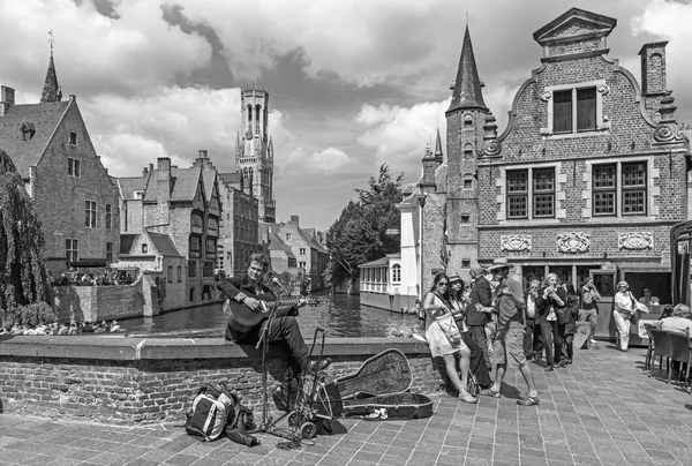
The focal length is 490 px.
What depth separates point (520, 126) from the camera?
1983 centimetres

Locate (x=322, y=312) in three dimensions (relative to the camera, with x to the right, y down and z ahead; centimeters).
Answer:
(-221, 738, 4538)

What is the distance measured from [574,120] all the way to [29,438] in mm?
19942

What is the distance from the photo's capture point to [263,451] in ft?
15.9

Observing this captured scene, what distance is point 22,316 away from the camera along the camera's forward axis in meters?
26.0

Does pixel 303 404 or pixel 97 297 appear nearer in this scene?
pixel 303 404

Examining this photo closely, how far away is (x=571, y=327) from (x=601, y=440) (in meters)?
5.38

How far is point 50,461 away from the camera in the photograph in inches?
177

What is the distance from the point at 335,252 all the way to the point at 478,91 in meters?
35.9

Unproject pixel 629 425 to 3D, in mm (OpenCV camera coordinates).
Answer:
(3509, 2380, 6020)

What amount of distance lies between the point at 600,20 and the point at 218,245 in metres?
51.2

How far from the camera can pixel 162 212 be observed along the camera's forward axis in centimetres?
4850

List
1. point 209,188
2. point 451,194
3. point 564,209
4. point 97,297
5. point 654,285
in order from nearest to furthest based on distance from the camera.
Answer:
point 654,285, point 564,209, point 451,194, point 97,297, point 209,188

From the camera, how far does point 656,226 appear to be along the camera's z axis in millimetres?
18016

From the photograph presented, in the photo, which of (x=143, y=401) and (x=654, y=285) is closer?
(x=143, y=401)

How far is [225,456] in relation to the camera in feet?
15.4

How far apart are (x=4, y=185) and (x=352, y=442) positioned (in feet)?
91.6

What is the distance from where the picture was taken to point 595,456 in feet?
16.2

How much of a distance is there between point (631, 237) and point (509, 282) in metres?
13.9

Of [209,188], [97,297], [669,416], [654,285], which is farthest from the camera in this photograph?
[209,188]

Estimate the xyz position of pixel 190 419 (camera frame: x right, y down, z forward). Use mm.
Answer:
(-1676, 2012, 5246)

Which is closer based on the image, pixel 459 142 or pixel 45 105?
pixel 459 142

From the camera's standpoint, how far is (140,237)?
4341 cm
